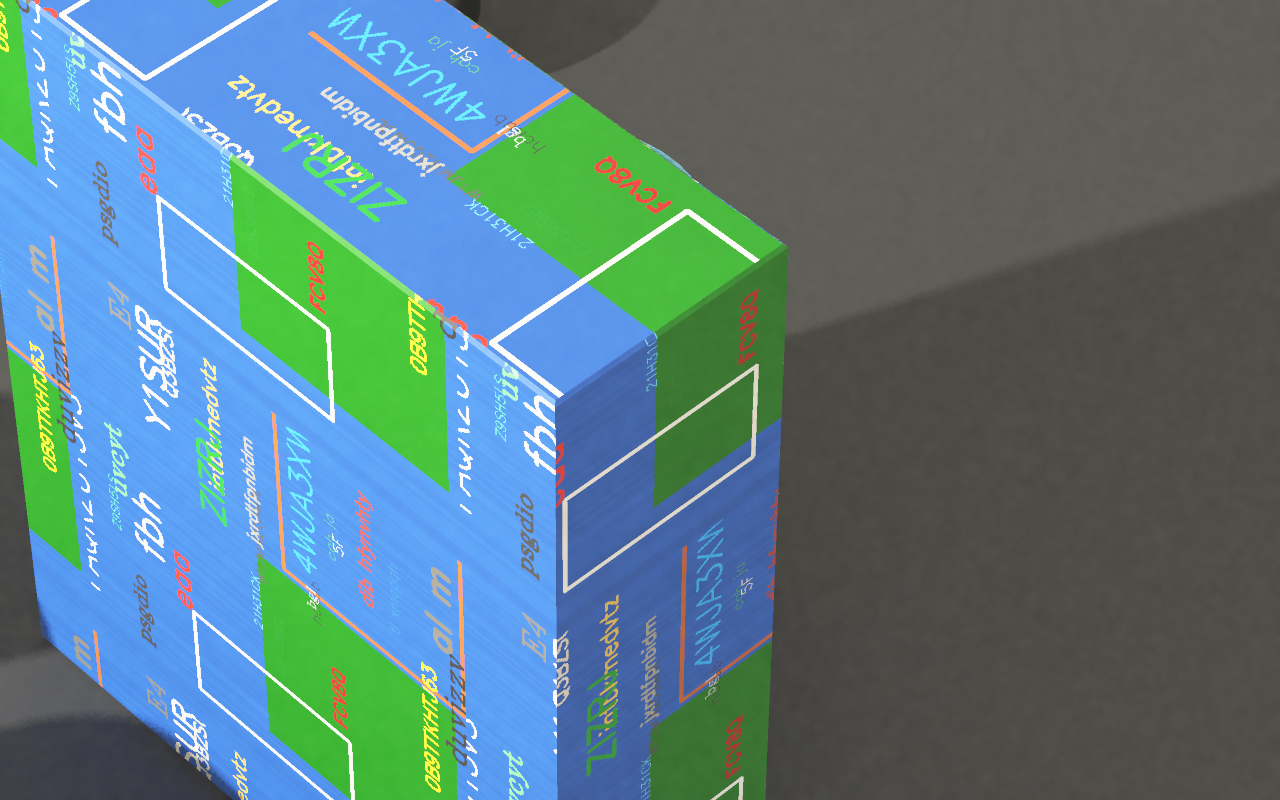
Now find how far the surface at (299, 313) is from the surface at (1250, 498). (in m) The distance separating the surface at (1250, 498) and the surface at (299, 313) is roughly 0.296 m.
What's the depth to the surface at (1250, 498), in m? Looking through the camera, the surface at (1250, 498) is about 1.148 m away.
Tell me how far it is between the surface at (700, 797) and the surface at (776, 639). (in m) Going straight from the surface at (700, 797) to the surface at (776, 639) covers 0.114 m.
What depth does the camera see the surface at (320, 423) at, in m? From where the picture was taken, the surface at (320, 423) is about 0.957 m away.
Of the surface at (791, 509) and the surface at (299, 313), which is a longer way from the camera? When the surface at (791, 509) and the surface at (299, 313) are compared by camera distance, the farther is the surface at (791, 509).
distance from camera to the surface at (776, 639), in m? The distance between the lens and the surface at (776, 639) is 1.117 m.
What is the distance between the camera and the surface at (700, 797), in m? The depth of the surface at (700, 797) is 1.009 m.
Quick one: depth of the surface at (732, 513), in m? The depth of the surface at (732, 513) is 0.953 m.
